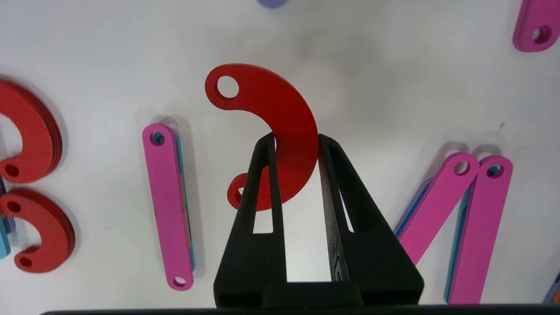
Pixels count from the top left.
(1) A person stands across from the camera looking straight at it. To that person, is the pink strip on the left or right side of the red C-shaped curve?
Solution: right
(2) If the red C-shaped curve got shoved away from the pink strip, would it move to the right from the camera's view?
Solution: yes
